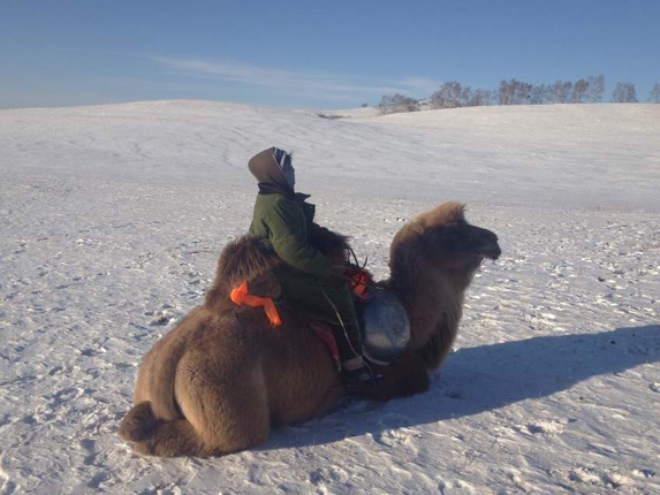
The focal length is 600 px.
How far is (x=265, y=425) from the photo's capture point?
391cm

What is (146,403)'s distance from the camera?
3.90m

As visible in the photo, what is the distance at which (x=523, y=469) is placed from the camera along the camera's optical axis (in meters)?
3.65

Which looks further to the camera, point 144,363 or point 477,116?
point 477,116

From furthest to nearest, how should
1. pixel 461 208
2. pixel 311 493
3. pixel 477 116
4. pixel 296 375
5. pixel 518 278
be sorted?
pixel 477 116 > pixel 518 278 > pixel 461 208 > pixel 296 375 > pixel 311 493

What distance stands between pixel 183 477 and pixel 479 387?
255 cm

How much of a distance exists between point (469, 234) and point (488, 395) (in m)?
1.32

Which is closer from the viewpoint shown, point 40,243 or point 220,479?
point 220,479

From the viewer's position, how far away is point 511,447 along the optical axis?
12.8 ft

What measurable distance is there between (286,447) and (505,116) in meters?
53.7

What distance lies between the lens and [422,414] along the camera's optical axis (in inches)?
176

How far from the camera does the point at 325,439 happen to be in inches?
162

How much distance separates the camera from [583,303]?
7.24 meters

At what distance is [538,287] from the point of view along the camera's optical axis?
8.00 m

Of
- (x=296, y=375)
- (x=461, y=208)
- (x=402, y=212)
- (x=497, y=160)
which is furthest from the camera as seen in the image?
(x=497, y=160)

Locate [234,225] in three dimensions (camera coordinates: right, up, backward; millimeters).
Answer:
(-1997, 468, -12417)

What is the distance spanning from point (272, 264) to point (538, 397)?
92.4 inches

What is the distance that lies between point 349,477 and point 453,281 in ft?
6.61

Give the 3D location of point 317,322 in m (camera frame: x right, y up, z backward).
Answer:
(-0.09, -0.56, -4.40)

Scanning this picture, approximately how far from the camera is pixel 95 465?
150 inches

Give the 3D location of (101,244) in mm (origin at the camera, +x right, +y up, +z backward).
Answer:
(-3916, 49, -10185)

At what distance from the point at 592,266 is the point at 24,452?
317 inches
